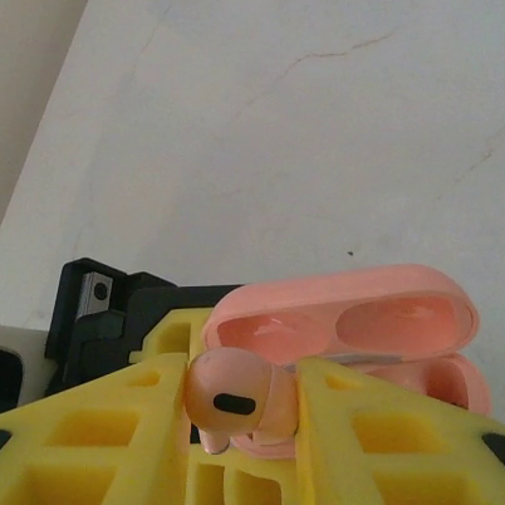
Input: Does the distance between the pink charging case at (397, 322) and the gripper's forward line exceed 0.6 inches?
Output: Yep.
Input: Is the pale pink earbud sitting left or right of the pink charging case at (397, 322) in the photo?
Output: left
